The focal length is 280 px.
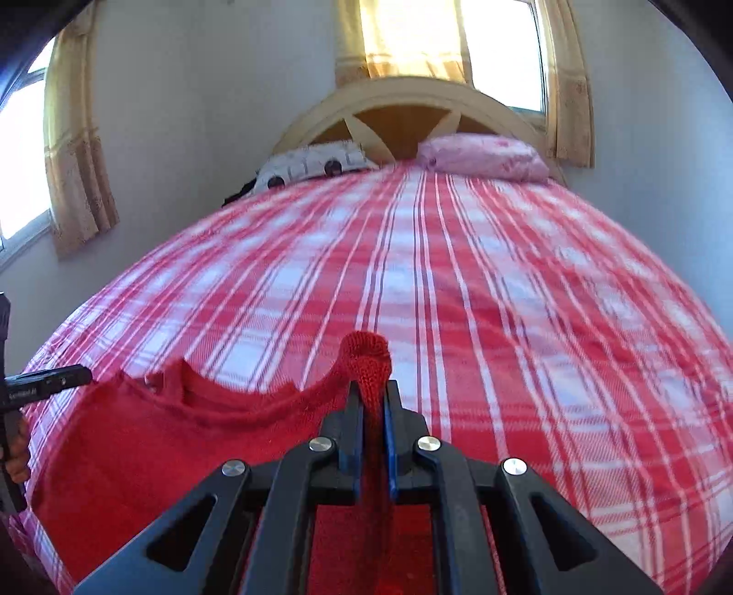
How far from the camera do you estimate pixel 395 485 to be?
0.07m

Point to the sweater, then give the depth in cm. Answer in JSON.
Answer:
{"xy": [160, 449], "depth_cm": 17.3}

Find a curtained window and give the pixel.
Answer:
(458,41)

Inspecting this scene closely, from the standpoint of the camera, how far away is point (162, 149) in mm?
1210

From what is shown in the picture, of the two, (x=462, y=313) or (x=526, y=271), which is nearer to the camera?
(x=462, y=313)

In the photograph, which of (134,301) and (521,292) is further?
(134,301)

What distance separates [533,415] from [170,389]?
1.104ft

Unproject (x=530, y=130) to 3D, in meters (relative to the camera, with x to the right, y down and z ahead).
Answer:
(0.893, -1.023, 1.121)

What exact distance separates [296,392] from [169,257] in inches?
24.50

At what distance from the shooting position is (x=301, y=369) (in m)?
0.26

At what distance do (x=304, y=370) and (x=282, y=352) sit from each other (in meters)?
0.04

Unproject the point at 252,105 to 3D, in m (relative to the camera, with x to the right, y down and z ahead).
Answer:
(-0.797, -1.423, 1.399)

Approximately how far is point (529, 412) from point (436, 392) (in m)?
0.08

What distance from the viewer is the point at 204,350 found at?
0.969 feet

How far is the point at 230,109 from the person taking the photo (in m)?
1.42

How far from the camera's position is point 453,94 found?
1.13 meters

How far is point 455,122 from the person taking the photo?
4.038 ft

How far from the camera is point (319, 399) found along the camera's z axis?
0.673 ft

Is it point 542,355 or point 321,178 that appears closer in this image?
point 542,355
